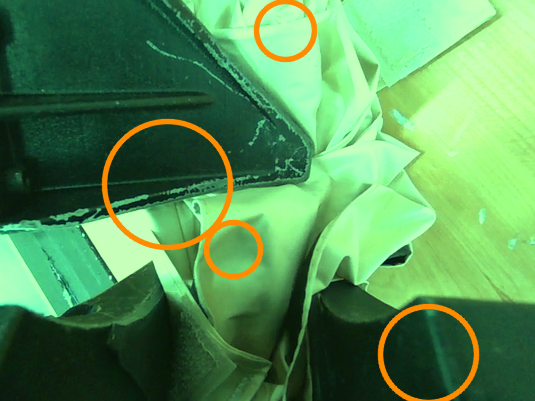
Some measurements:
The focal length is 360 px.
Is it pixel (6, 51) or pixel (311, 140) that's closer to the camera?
pixel (6, 51)

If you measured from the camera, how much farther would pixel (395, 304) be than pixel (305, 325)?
2.0 in

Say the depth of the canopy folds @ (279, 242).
3.9 in

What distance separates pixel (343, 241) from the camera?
4.2 in

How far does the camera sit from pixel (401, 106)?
4.6 in

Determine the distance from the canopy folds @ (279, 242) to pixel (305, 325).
0.9 in

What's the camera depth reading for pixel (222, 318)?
3.9 in

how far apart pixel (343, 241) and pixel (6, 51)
3.6 in

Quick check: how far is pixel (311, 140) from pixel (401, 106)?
1.4 in

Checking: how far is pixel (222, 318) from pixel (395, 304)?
2.8 in

